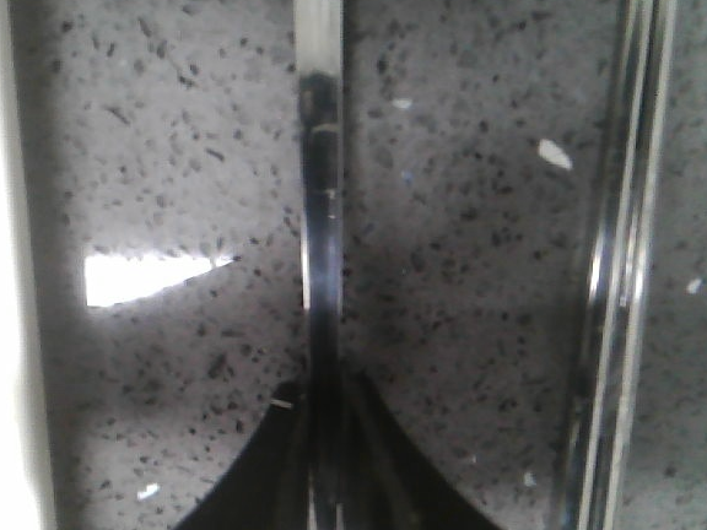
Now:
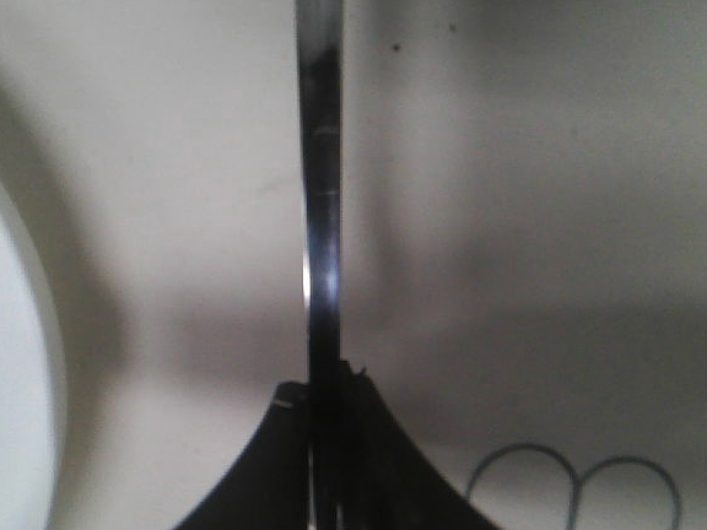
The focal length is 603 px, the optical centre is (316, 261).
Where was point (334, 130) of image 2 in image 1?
moved
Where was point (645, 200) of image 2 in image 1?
out of view
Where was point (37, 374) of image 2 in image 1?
out of view
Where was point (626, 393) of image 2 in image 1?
out of view
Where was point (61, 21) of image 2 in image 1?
out of view
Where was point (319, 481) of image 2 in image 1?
on the gripper
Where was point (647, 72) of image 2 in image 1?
out of view
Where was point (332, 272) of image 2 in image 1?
moved
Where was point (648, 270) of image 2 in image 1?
out of view
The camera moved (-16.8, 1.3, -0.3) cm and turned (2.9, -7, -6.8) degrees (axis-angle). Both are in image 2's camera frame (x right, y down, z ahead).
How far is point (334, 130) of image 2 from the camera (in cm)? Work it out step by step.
Same point in image 1: it moved, so can't triangulate
Depth: about 10.5 cm
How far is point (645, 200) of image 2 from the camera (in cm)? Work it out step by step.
Same point in image 1: out of view, so can't triangulate
Depth: about 13.1 cm
